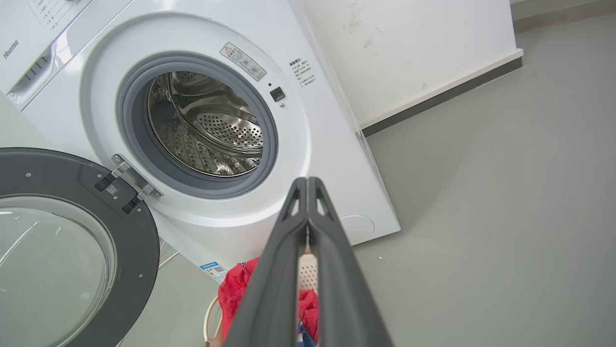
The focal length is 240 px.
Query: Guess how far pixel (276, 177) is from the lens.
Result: Approximately 569 mm.
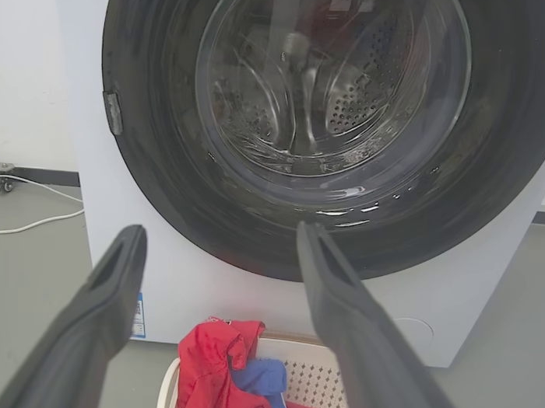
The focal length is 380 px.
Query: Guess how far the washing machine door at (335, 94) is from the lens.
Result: Approximately 496 mm.
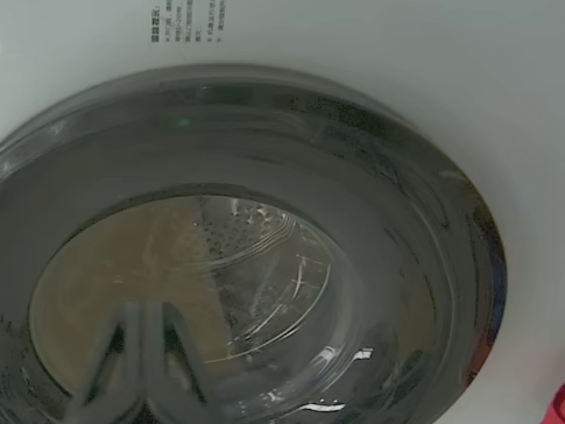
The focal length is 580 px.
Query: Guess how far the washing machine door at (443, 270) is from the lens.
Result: Approximately 469 mm.
